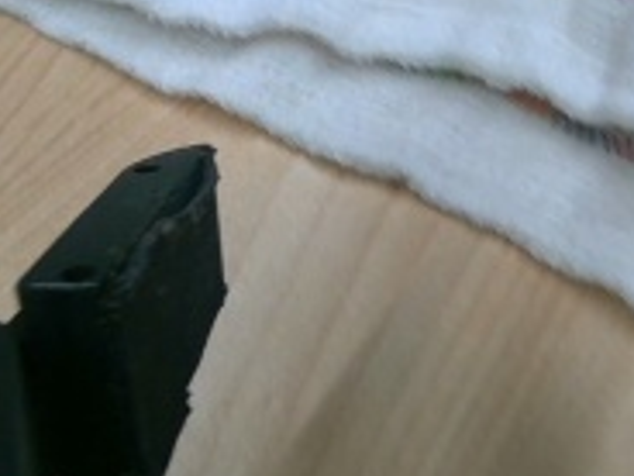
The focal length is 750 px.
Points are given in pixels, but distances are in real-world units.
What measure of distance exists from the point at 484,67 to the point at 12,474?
11.6 centimetres

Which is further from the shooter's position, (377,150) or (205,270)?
(377,150)

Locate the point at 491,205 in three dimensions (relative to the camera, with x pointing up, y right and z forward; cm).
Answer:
(0.6, 3.3, 14.0)

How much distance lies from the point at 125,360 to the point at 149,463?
13mm

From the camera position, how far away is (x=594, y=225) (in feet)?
0.446

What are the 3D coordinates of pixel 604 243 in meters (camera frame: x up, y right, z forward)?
(-0.001, 0.054, 0.134)

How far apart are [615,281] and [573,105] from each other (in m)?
0.035

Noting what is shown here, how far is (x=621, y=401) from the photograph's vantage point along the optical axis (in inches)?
4.78

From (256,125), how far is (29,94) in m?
0.050

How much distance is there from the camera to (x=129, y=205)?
8.9 cm

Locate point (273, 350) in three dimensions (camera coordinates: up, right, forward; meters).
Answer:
(-0.019, -0.007, 0.132)

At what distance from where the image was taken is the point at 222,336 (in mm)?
134

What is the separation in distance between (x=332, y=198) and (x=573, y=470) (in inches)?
2.57

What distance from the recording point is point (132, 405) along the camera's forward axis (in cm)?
7.5

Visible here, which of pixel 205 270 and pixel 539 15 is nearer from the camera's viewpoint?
pixel 205 270

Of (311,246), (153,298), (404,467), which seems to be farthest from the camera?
(311,246)

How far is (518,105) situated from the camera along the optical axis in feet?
0.485

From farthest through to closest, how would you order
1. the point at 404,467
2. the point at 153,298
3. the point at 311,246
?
the point at 311,246
the point at 404,467
the point at 153,298

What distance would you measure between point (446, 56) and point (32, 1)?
9.8cm

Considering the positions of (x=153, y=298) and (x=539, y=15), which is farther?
(x=539, y=15)

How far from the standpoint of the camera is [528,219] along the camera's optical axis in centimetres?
13.8

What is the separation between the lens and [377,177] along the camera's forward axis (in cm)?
14.7

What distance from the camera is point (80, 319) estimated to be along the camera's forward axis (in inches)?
2.84
